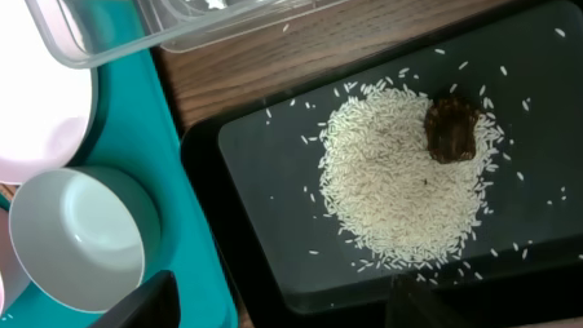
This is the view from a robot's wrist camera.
- Taking depth into account, what's the distance between the point at 543,31 and the point at 336,187? In centimetres, please. Answer in a sentence.
- From the point at 543,31 to the point at 336,187 it is 16.1 cm.
- How far from the camera would you say the point at 331,43 is? In centimetres, please. Answer in a sentence.
- The distance from the camera to the point at 331,43 is 27.8 cm.
- The point at 444,154 vs the point at 20,327: is the first one farther from the camera? Write 1 for yes and 0 for no.
- 0
- Estimate the distance between the camera and the point at 115,274. In centimetres, please. Answer in a sentence.
- The point at 115,274 is at a depth of 35.7 cm.
